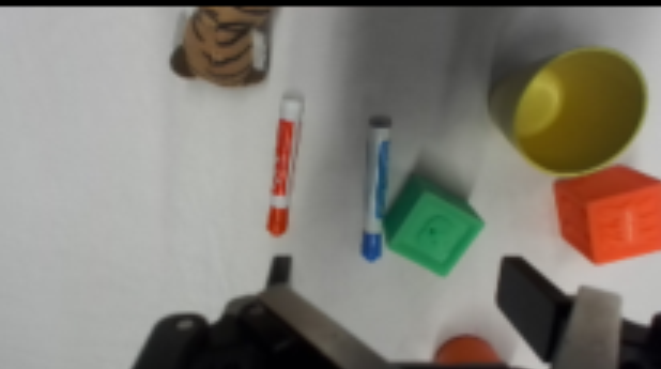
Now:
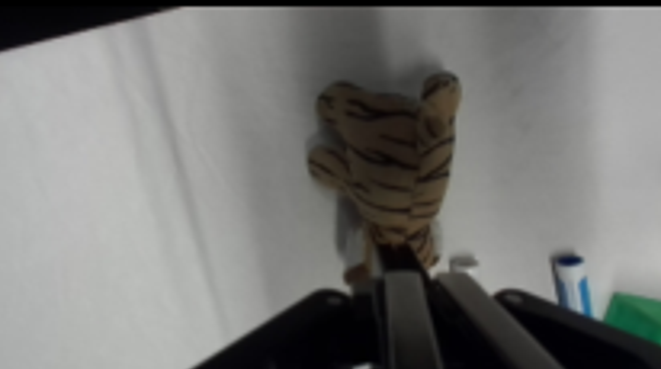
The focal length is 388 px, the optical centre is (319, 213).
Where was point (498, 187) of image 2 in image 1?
[339, 38]
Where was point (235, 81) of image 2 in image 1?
out of view
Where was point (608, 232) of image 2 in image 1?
[421, 113]
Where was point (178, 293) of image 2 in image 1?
[34, 49]
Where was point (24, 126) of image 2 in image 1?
out of view
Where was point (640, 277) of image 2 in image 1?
[437, 164]
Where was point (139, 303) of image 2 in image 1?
out of view
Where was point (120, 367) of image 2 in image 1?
out of view
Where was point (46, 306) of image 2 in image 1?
out of view
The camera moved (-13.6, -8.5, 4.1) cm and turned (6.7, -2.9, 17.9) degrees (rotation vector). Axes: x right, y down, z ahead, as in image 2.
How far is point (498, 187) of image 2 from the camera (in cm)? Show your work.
Match in image 1: (339, 38)
Lens distortion: small
Corrected for the turn = (339, 38) rotated by (-6.7, 2.9, -17.9) degrees = (312, 89)
Disparity in x = 312 - 498 = -186 px
Pixels from centre = 312 - 319 = -7 px
Depth = (focal length * move right - pixels from centre * move ahead) / disparity = (388 * (-13.6) - (-7) * 4.1) / (-186) = (-5276.8 - (-28.7)) / (-186) = -5248.1 / (-186) = 28.2 cm
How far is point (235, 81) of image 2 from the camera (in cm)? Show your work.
Match in image 1: out of view, so can't triangulate
Depth ~ 26.9 cm
